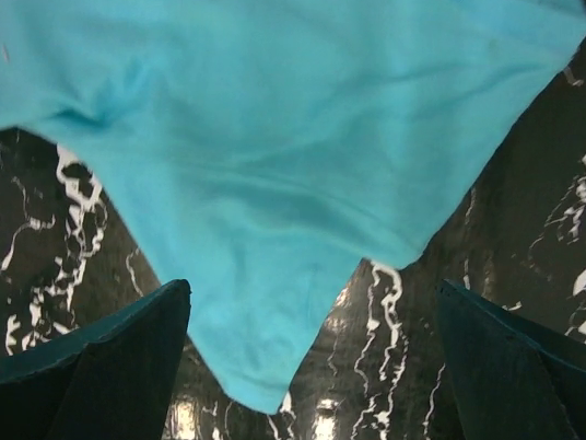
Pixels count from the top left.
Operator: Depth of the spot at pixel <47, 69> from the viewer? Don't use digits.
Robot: twenty-two centimetres
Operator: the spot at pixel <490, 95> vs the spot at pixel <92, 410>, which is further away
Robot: the spot at pixel <490, 95>
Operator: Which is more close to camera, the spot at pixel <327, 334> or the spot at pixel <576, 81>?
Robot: the spot at pixel <576, 81>
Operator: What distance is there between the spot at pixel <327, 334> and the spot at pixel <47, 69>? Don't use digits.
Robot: twenty-one centimetres
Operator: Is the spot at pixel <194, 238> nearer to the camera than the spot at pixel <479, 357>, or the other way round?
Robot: the spot at pixel <479, 357>
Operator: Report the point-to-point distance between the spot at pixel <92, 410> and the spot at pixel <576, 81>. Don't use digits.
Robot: twenty-five centimetres
